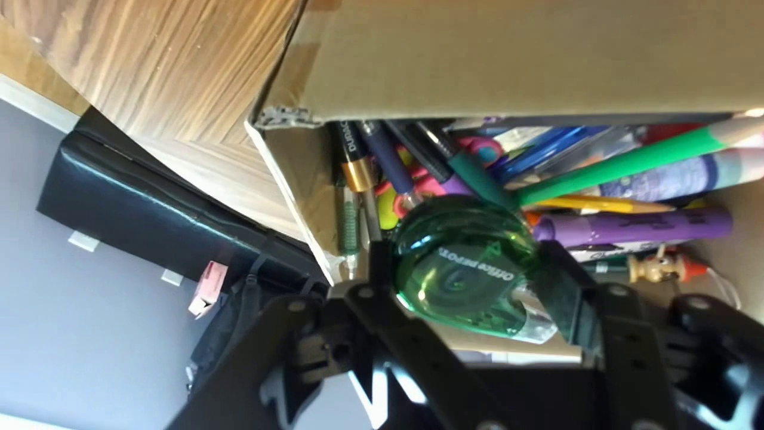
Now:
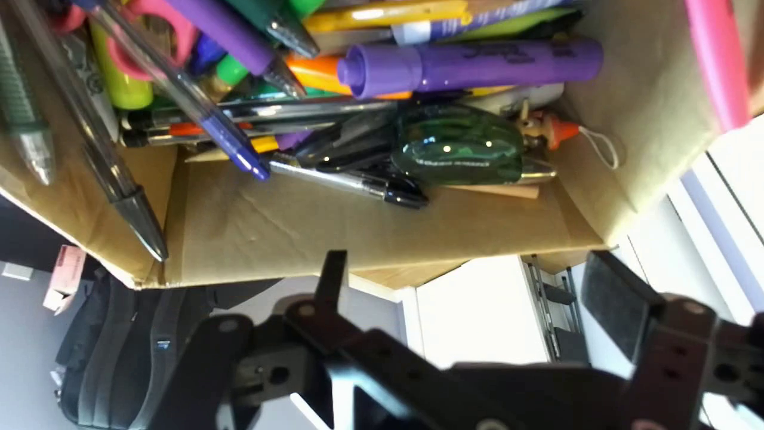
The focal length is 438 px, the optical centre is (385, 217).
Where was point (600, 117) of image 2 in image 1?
[727, 268]
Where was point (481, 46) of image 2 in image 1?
[633, 216]
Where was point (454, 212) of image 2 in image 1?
hidden
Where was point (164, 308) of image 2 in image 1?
hidden
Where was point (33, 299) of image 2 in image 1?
[179, 303]
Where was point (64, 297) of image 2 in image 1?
[206, 305]
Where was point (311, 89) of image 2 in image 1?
hidden
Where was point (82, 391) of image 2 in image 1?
hidden
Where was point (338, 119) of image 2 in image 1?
hidden
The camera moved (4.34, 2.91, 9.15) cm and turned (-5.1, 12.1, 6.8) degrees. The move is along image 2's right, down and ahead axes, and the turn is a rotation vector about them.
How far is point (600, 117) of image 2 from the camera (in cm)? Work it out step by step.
Match in image 1: (727, 268)
Lens distortion: small
Corrected for the turn = (727, 268) rotated by (5.1, -12.1, -6.8) degrees = (598, 194)
Shift in y = 194 - 117 = 77 px
Pixels from centre = 194 - 217 = -23 px
Depth = (focal length * move down - pixels from centre * move ahead) / shift = (438 * 2.91 - (-23) * 9.15) / 77 = (1274.58 - (-210.45)) / 77 = 1485.03 / 77 = 19.3 cm
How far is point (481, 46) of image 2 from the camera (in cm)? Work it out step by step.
Match in image 1: (633, 216)
Lens distortion: small
Corrected for the turn = (633, 216) rotated by (5.1, -12.1, -6.8) degrees = (520, 157)
Shift in y = 157 - 46 = 111 px
Pixels from centre = 157 - 217 = -60 px
Depth = (focal length * move down - pixels from centre * move ahead) / shift = (438 * 2.91 - (-60) * 9.15) / 111 = (1274.58 - (-549)) / 111 = 1823.58 / 111 = 16.4 cm
